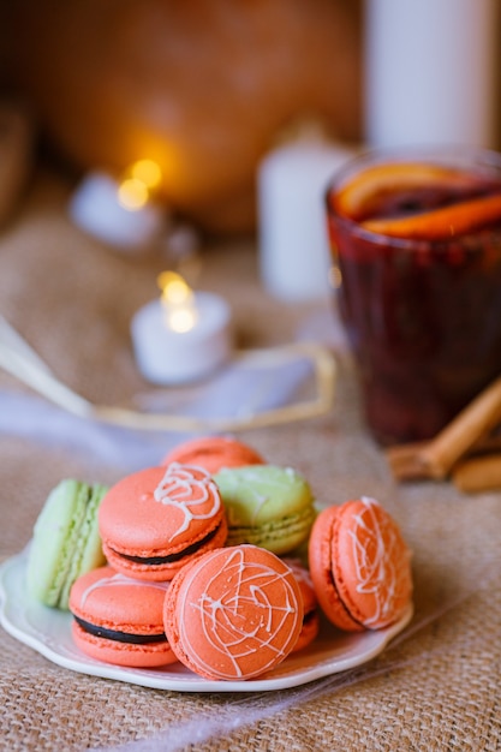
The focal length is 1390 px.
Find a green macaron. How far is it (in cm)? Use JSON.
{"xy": [64, 542], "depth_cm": 43.5}
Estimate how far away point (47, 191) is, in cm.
71.7
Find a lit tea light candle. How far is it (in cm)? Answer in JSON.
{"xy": [180, 333], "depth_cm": 63.0}
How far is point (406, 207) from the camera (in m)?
0.536
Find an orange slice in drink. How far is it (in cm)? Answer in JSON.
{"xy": [393, 184], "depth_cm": 55.9}
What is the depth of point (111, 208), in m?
0.704
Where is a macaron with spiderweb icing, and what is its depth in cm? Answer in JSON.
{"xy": [233, 613], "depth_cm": 40.2}
